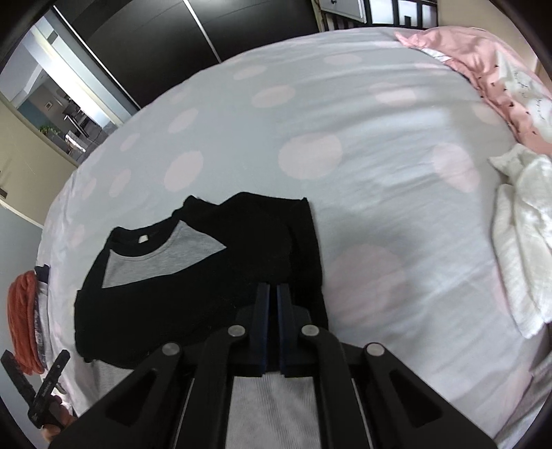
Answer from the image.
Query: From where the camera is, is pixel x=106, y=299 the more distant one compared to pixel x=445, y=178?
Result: yes
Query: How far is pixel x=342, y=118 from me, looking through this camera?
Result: 22.0 centimetres
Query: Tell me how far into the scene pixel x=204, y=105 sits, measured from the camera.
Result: 32.0 centimetres
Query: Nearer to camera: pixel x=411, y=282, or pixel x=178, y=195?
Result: pixel x=411, y=282
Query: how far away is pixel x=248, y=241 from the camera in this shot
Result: 19.0 centimetres
